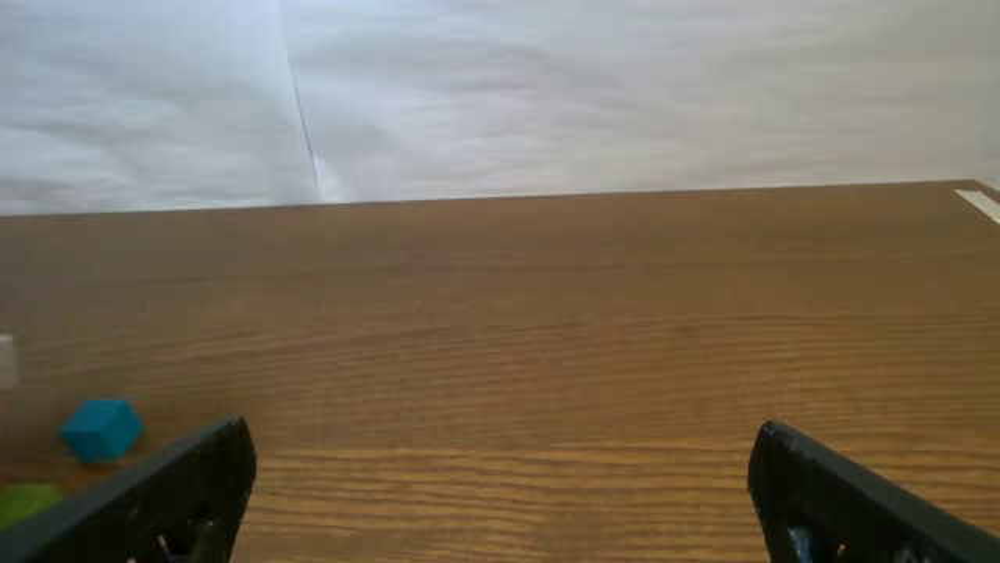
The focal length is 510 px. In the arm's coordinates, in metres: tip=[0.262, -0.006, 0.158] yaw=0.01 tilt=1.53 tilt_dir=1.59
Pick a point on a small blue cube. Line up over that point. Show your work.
Small blue cube: at (102, 430)
Spot straight below the gripper: below the image
Error right in the image ~ -0.250 m
Error up in the image ~ 0.145 m
Image right, in the arm's axes = (cos(yaw), sin(yaw)) = (cos(0.01), sin(0.01)) = (1.000, 0.010)
Image up, in the arm's axes = (-sin(yaw), cos(yaw)) = (-0.010, 1.000)
Move = error right * image right + error up * image up = -0.250 * (1.000, 0.010) + 0.145 * (-0.010, 1.000) = (-0.251, 0.142) m
Goal = tip + move = (0.262, -0.006) + (-0.251, 0.142) = (0.011, 0.136) m
Distance to move = sqrt((-0.251)**2 + 0.142**2) = 0.288 m
Lined up before moving (within 0.02 m)? 0.288 >= 0.02, so no
